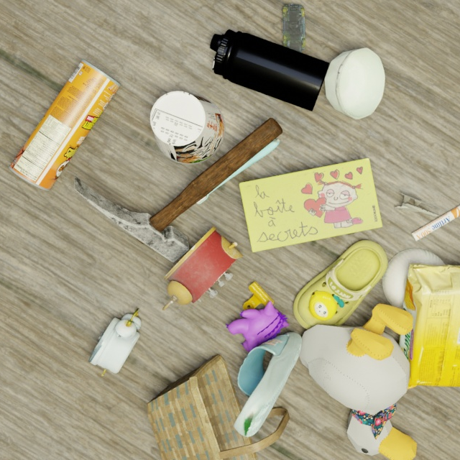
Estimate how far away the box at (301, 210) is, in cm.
110.7
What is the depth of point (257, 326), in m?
1.074
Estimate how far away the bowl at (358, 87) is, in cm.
111.2
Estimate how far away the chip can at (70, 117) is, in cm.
110.0
